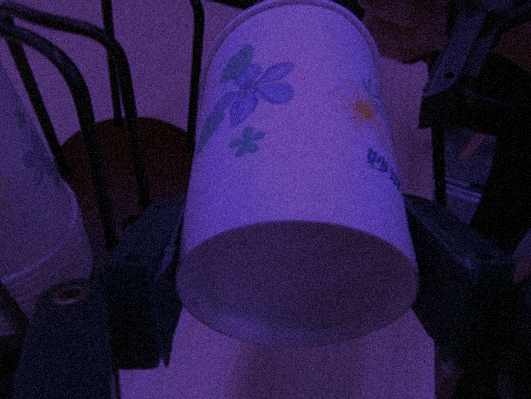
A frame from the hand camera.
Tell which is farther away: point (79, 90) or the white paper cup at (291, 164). Point (79, 90).
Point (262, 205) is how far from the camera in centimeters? Approx. 6.4 centimetres.
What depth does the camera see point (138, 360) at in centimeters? Approx. 7.0 centimetres.
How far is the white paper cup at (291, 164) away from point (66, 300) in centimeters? Approx. 4.5 centimetres.
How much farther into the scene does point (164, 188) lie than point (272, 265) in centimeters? Approx. 18.9 centimetres.
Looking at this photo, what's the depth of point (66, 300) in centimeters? Approx. 6.1 centimetres.
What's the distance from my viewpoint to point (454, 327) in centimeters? Approx. 7.0 centimetres.
